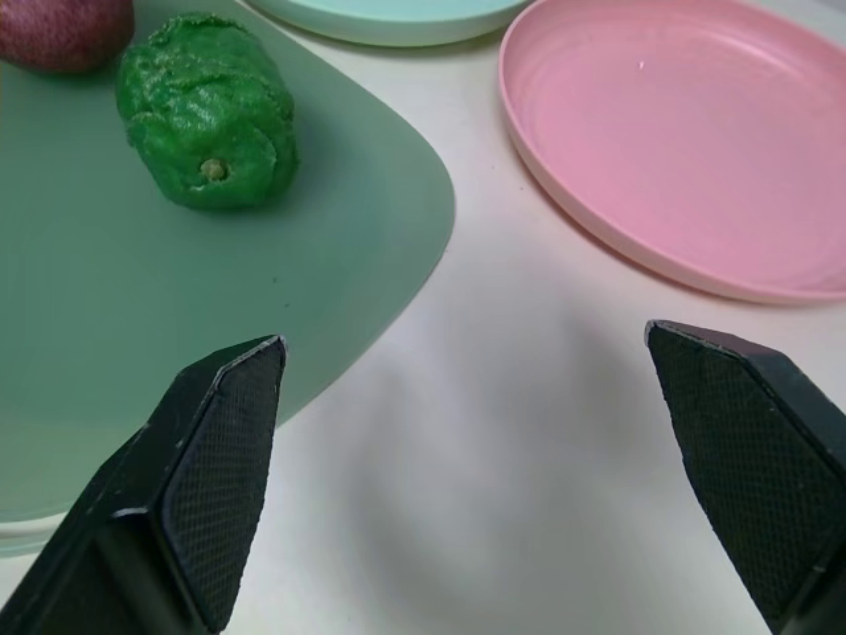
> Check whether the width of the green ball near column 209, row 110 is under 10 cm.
Yes
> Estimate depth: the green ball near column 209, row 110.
15.4 cm
